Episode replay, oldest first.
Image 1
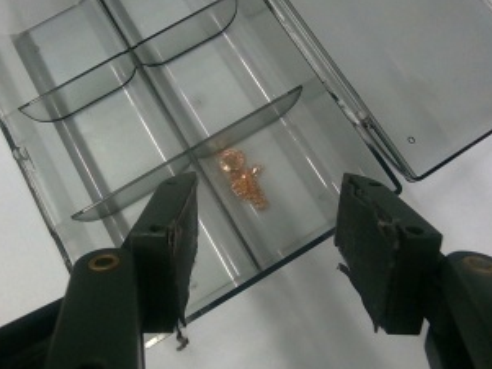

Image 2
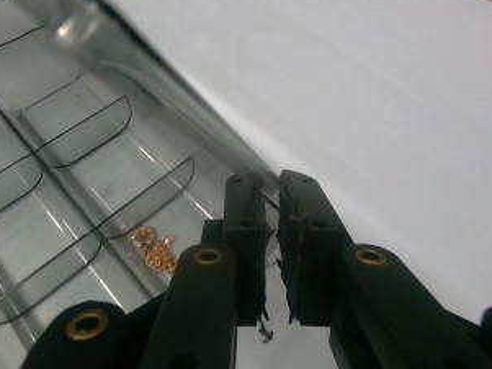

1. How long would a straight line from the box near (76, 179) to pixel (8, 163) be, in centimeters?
4.3
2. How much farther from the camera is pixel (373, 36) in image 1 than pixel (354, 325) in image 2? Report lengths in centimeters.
12.9
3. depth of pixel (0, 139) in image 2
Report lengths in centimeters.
21.1
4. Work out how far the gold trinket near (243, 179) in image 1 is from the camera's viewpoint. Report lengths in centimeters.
17.6
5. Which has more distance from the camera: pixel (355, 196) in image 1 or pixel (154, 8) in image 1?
pixel (154, 8) in image 1
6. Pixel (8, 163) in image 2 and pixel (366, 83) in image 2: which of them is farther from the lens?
pixel (366, 83) in image 2
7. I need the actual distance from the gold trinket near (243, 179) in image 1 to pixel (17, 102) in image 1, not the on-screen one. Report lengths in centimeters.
12.8
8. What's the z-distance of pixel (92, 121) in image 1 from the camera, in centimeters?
18.2
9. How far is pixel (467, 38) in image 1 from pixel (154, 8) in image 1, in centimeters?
17.3
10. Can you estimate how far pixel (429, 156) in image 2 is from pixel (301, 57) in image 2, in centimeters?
11.1
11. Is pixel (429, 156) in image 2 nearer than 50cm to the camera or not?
yes
